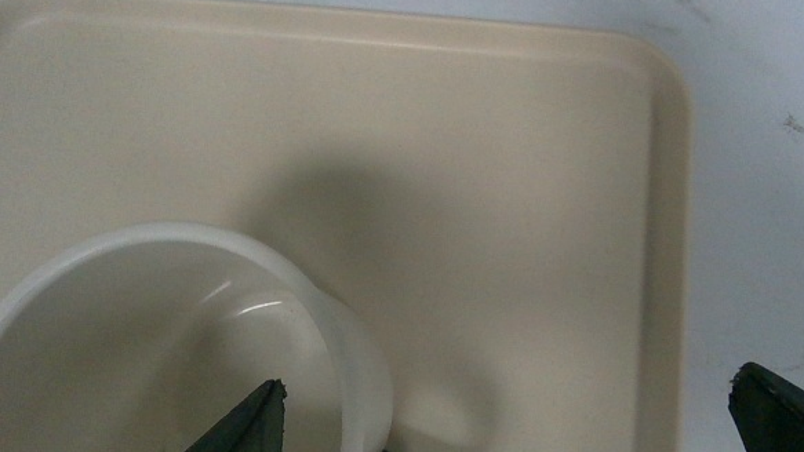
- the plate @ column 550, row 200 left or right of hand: Right
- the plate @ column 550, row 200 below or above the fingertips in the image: Above
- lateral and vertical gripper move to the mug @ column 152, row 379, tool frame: Left 0.107 meters, down 0.059 meters
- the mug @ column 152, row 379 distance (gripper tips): 0.138 meters
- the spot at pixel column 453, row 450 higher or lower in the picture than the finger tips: Lower
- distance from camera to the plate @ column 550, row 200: 0.217 meters
